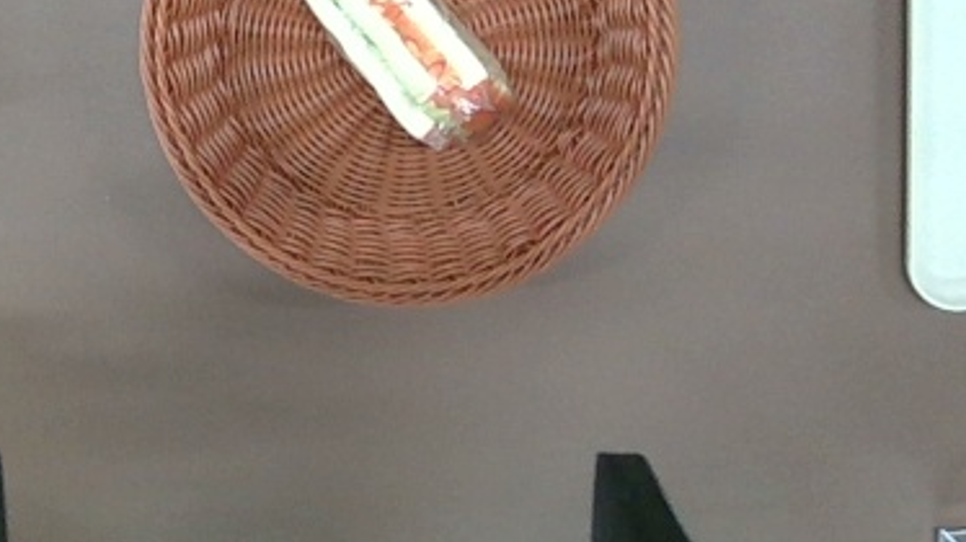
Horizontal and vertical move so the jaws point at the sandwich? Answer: Right by 23 millimeters, up by 55 millimeters
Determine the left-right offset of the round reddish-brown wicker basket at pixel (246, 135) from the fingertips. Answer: Left by 66 millimeters
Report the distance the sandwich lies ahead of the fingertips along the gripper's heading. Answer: 353 millimeters
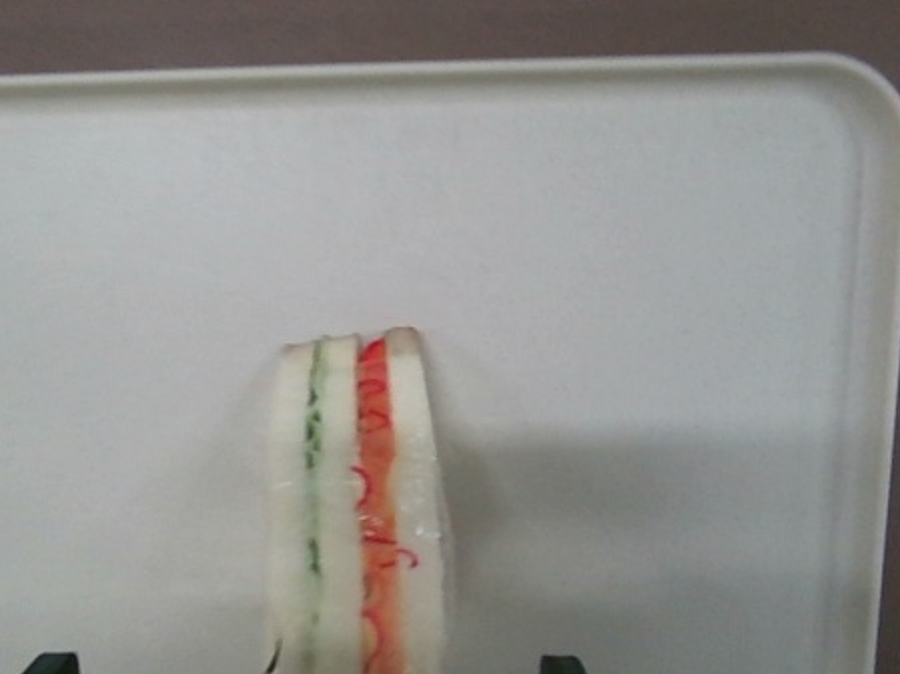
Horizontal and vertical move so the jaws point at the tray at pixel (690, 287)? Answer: Right by 120 millimeters, up by 79 millimeters
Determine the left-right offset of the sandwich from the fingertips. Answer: Right by 7 millimeters
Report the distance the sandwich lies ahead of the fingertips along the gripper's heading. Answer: 52 millimeters
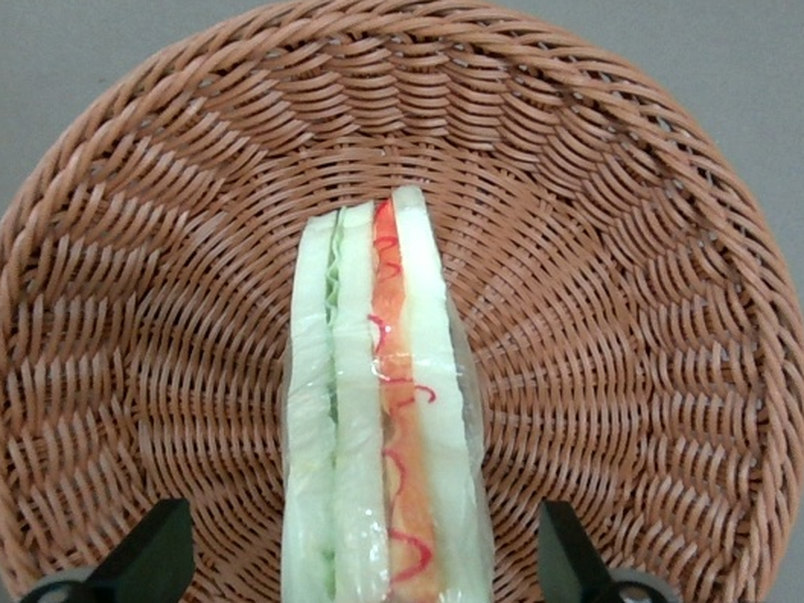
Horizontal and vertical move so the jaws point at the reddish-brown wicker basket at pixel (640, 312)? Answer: Right by 105 millimeters, up by 42 millimeters
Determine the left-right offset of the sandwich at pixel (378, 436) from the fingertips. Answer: Right by 3 millimeters
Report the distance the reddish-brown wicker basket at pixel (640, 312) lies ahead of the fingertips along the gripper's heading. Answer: 85 millimeters
